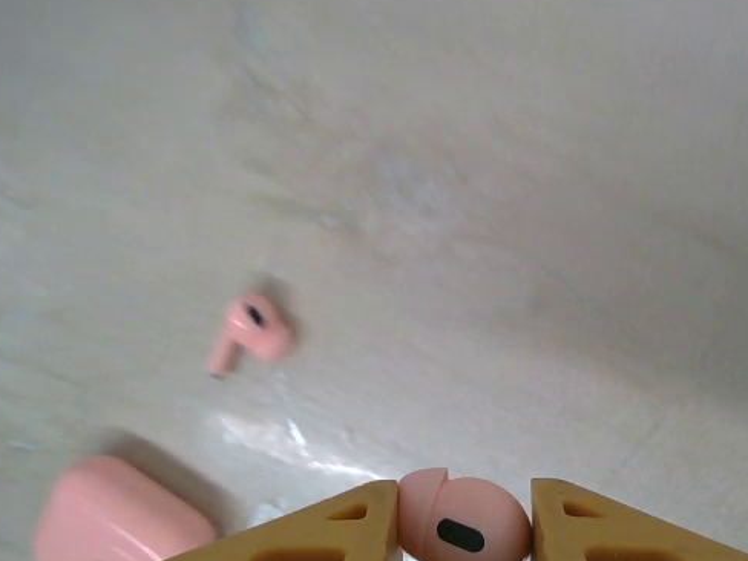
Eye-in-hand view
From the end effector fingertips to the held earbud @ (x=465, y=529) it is 1.2 cm.
